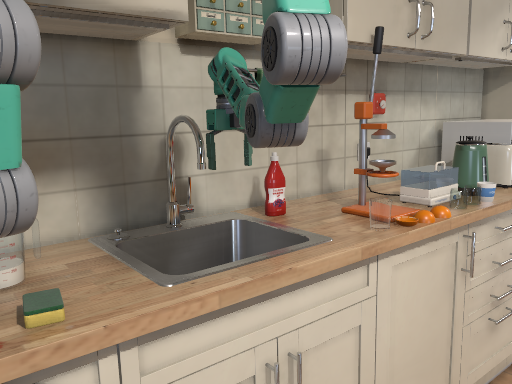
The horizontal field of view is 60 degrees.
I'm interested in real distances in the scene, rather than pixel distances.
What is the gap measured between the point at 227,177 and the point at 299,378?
78.0 centimetres

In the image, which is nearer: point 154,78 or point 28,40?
point 28,40

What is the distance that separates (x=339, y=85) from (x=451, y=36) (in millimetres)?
499

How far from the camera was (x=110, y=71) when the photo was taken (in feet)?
4.401

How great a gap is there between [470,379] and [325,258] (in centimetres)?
115.5

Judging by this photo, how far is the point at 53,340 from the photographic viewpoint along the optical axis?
2.413 ft

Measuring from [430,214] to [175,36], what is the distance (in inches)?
39.66

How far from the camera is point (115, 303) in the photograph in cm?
87.6

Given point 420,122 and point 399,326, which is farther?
point 420,122

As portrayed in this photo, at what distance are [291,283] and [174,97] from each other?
76.6 centimetres

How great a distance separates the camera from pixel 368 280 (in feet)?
4.302

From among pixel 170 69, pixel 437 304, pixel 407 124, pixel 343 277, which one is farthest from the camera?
pixel 407 124

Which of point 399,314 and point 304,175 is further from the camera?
point 304,175

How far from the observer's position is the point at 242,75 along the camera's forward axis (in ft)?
3.389

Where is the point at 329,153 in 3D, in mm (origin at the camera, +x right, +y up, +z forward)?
(325, 170, 1978)

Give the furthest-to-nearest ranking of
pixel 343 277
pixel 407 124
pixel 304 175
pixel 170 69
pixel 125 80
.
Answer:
1. pixel 407 124
2. pixel 304 175
3. pixel 170 69
4. pixel 125 80
5. pixel 343 277

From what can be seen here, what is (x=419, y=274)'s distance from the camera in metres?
1.494

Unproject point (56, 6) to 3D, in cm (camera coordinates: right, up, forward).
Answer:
(-41.9, 39.0, 94.1)

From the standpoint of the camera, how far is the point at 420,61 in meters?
2.192

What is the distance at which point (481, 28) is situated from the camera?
2.030m

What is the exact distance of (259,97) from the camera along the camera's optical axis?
30.53 inches

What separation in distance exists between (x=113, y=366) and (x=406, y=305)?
0.986m

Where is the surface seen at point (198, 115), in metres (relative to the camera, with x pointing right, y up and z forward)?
(-0.199, 0.264, 1.546)
